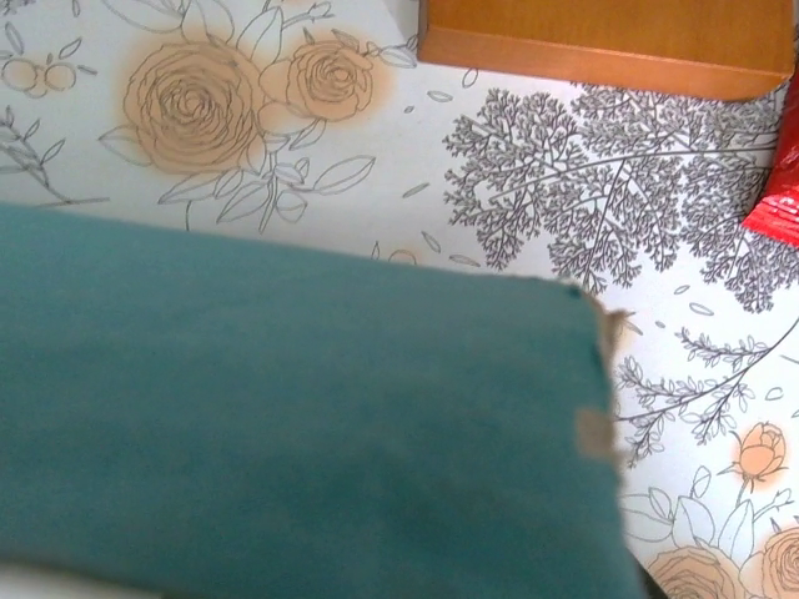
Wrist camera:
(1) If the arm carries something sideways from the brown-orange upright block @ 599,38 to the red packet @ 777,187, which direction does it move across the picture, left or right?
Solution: right
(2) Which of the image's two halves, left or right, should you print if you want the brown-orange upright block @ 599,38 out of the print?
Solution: left
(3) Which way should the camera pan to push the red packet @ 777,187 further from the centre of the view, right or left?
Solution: left
